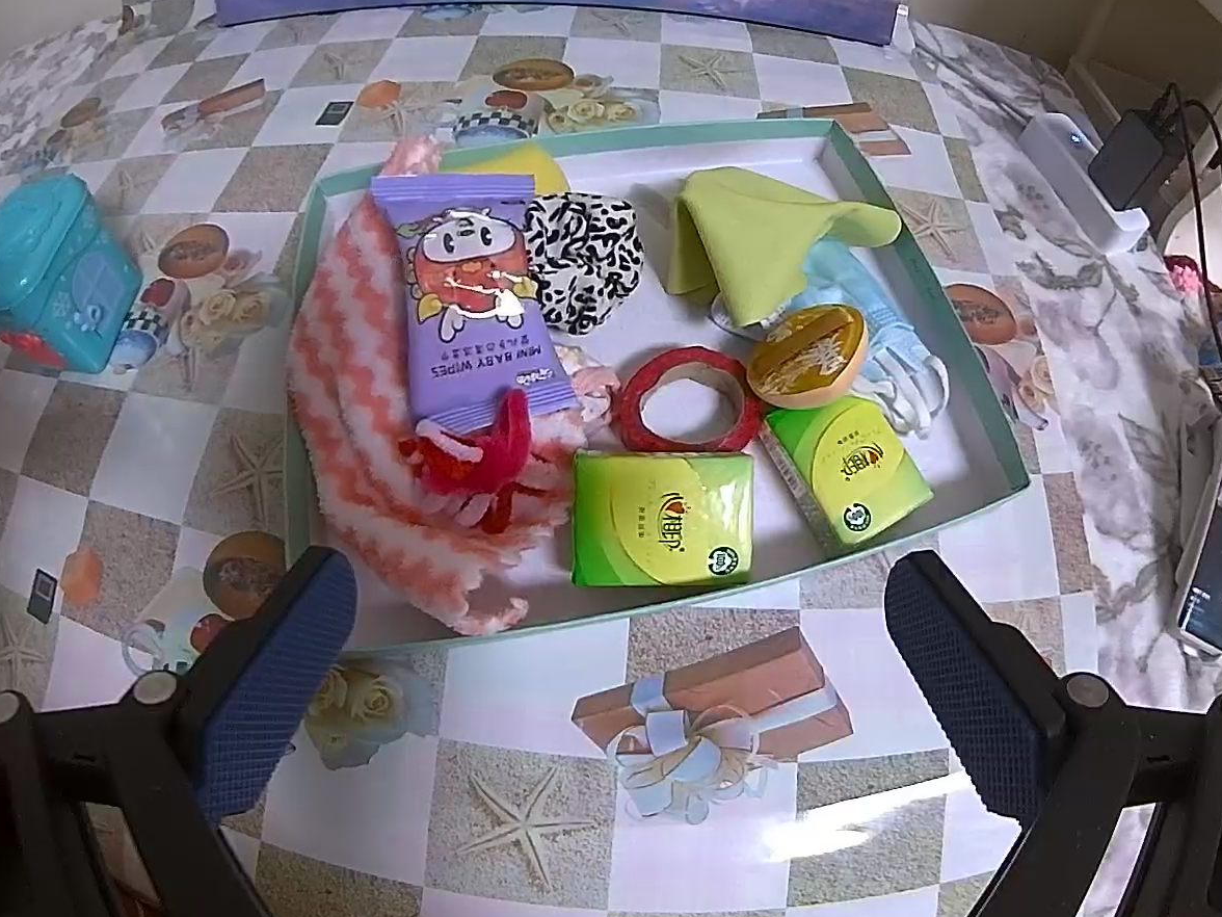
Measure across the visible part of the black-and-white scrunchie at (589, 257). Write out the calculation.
Real span ≈ 5.9 cm
Edges: (577, 191), (596, 330)
Span in pixels = sqrt((596 - 577)^2 + (330 - 191)^2) = 140 px
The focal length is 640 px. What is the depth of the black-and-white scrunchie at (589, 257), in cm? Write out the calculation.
Depth = focal length * real span / span in pixels = 640 * 5.9 / 140 = 27.0 cm
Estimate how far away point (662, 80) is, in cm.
38.9
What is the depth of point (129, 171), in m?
0.35
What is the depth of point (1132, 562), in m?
0.23
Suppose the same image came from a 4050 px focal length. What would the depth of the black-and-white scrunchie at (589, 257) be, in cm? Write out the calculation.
Depth = focal length * real span / span in pixels = 4050 * 5.9 / 140 = 170.7 cm
